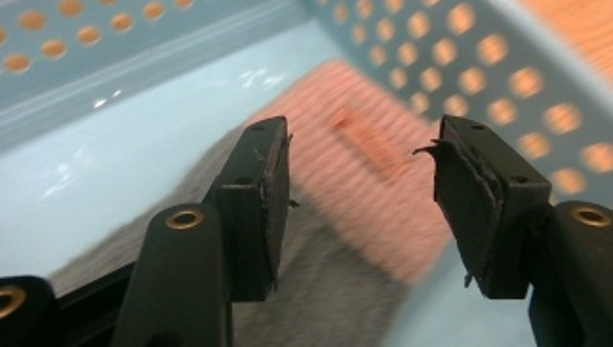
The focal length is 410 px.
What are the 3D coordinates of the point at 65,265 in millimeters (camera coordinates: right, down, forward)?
(-92, 35, 166)

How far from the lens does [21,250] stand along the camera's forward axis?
0.168m

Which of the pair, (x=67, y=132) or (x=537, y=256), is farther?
(x=67, y=132)

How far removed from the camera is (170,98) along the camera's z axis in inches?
7.85

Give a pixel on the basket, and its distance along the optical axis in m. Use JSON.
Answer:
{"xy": [467, 44], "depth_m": 0.135}

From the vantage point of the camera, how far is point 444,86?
0.154 metres

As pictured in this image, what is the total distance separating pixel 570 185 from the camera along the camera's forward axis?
124 millimetres

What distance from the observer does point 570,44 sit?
0.219 m

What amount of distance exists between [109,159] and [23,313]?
0.446 feet

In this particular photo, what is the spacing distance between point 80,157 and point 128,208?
1.33 inches

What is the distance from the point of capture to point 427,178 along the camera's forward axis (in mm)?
161

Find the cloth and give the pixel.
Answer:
(353, 180)

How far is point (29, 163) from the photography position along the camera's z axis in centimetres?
18.4

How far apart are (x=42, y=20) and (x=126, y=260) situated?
102 millimetres

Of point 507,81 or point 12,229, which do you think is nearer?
point 507,81

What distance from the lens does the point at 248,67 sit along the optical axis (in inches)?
8.20

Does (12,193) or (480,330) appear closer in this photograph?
(480,330)

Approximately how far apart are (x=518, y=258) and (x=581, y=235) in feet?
0.050

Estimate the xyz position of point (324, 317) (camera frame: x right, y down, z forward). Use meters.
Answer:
(0.007, 0.053, 0.154)
